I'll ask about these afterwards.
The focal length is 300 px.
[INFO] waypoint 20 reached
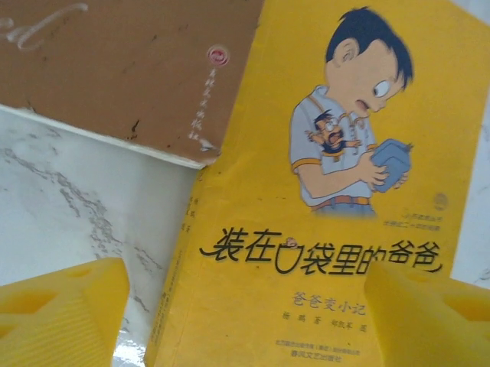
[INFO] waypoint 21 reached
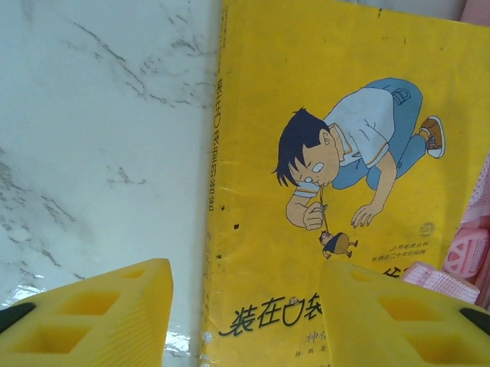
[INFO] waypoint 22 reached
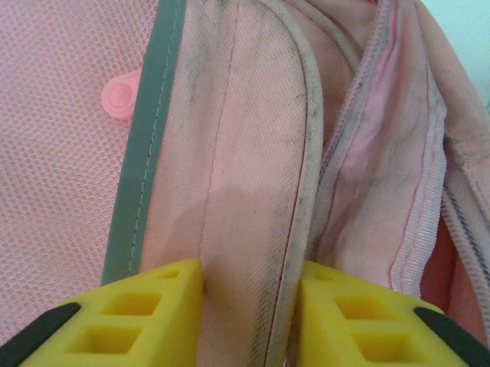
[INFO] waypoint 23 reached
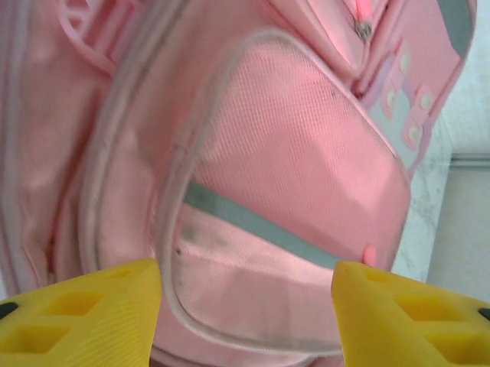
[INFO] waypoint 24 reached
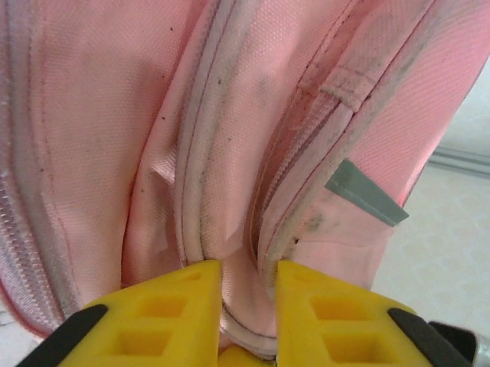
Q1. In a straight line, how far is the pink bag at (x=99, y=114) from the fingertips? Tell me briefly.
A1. Around 6.3 centimeters to the pink bag at (x=99, y=114).

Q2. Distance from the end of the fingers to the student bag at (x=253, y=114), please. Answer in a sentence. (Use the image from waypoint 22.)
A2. Distance is 5.0 centimeters.

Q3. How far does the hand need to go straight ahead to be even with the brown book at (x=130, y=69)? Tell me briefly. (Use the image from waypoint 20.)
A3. 3.8 centimeters in the pointing direction.

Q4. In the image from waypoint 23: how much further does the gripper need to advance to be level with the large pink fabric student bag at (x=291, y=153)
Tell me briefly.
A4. About 7.8 centimeters along the axis.

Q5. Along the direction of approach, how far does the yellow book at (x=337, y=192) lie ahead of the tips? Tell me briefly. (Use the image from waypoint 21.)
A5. 6.2 centimeters forward.

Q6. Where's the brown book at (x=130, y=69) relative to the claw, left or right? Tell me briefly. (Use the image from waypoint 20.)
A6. Going by the photo, left.

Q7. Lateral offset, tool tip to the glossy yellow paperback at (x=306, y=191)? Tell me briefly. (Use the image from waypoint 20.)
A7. 2.7 centimeters right or so.

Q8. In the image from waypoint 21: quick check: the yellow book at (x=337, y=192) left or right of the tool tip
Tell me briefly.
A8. right

